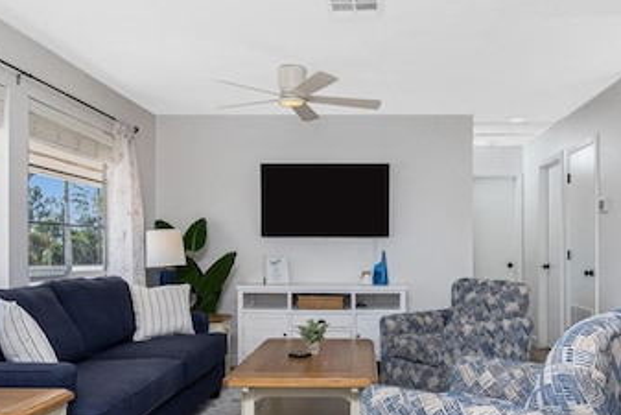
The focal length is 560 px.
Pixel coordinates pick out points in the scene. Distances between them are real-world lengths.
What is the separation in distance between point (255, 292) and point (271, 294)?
0.71 ft

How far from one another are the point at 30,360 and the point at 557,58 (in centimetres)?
362

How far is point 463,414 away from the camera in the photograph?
5.64 feet

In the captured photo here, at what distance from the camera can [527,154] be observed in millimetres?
6722

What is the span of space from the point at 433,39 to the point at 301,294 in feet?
8.55

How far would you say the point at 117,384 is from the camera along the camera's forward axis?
265 centimetres

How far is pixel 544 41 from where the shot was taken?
137 inches

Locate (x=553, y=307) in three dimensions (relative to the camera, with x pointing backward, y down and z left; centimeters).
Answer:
(-572, 108, -264)

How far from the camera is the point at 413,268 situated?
5.30 m

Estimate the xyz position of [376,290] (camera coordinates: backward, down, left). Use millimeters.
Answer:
(-5006, 769, -624)

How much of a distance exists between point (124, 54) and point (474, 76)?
2.49 meters

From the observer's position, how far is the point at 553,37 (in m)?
3.42

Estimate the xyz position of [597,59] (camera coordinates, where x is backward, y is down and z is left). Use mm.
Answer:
(-3781, -1011, -1997)

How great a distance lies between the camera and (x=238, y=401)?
13.3ft

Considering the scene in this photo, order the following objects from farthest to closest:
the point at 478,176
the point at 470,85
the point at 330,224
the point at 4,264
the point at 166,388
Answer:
the point at 478,176 → the point at 330,224 → the point at 470,85 → the point at 4,264 → the point at 166,388

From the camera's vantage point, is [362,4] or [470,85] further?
[470,85]

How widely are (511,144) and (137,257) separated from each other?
15.0ft

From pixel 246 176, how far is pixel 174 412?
2846mm

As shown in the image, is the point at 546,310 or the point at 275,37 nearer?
the point at 275,37

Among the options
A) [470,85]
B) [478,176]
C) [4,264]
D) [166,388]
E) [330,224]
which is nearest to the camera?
[166,388]

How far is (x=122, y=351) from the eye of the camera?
3.58 m

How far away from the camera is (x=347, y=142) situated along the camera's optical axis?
5.49 meters

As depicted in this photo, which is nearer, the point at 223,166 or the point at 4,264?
the point at 4,264
